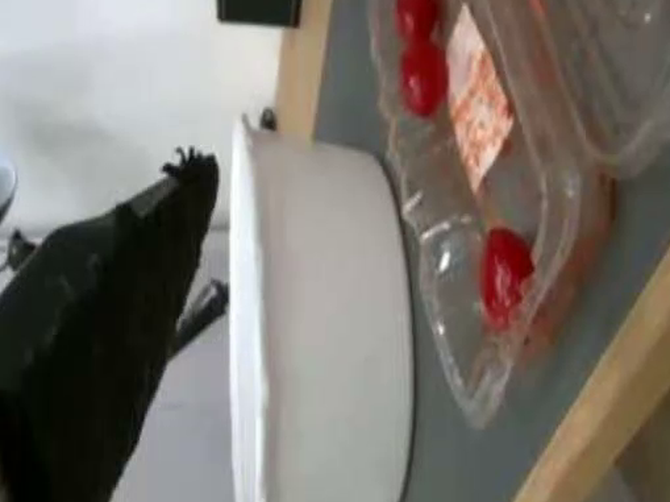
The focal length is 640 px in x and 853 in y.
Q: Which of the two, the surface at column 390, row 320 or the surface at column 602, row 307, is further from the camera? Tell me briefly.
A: the surface at column 390, row 320
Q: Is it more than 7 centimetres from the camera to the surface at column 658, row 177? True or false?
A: true
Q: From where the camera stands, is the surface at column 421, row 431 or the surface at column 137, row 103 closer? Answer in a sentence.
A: It's the surface at column 421, row 431.
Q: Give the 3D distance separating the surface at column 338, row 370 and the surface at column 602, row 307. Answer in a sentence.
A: They're about 16.7 centimetres apart.
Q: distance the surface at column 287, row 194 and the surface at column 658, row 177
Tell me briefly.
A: Best guess: 22.2 centimetres.
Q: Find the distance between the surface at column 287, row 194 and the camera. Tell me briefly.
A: Close to 36.6 centimetres.
